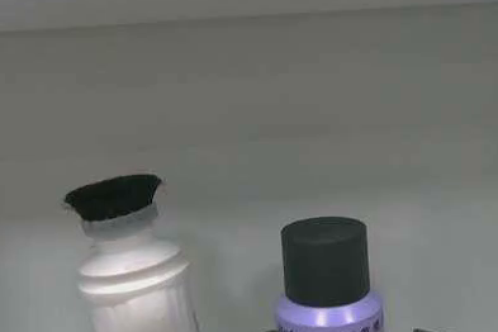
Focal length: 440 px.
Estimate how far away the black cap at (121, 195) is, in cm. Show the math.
Physical size ≈ 2.8 cm
Endpoints: (73, 208), (158, 187)
Apparent size = √((158 - 73)² + (208 - 187)²) = 88 px
Distance = focal length × physical size / apparent size = 440 × 2.8 / 88 = 14.0 cm
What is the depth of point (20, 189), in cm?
19.2
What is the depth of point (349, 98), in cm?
20.2
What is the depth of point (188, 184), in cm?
20.3
